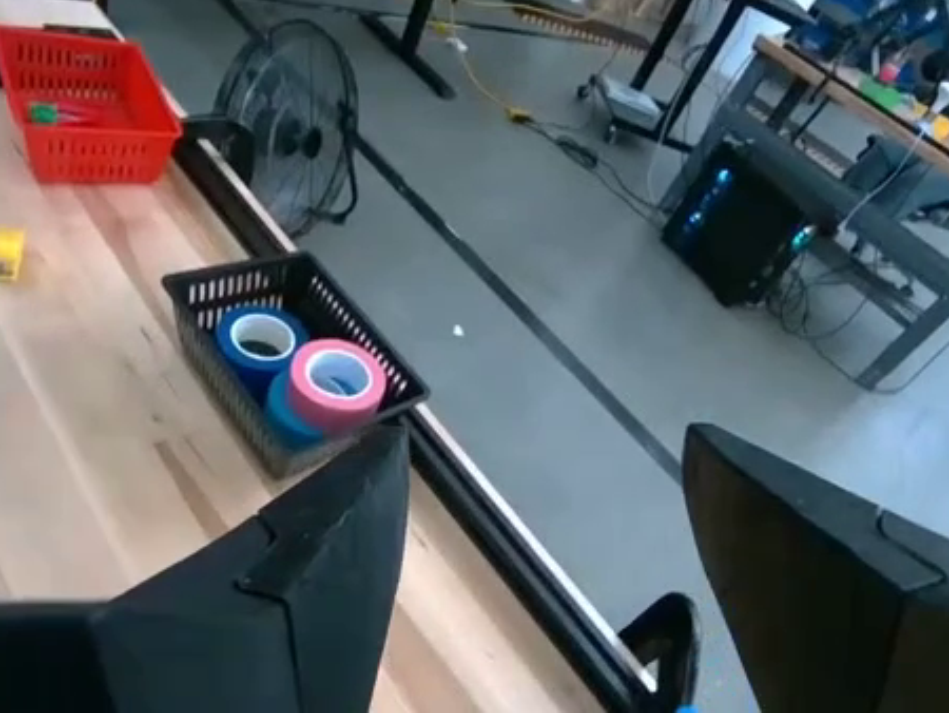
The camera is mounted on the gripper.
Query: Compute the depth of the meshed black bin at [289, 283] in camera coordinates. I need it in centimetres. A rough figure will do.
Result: 51 cm
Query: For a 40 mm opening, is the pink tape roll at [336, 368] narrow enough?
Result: no
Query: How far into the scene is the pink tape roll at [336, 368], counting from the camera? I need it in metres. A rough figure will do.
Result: 0.45 m
